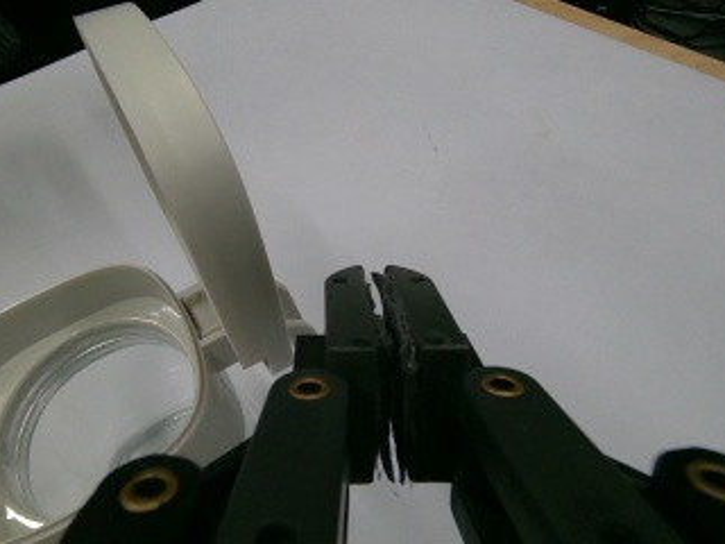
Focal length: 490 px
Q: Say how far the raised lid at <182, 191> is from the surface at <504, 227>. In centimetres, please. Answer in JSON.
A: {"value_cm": 22.8}
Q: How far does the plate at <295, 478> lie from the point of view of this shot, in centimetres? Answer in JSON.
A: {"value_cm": null}
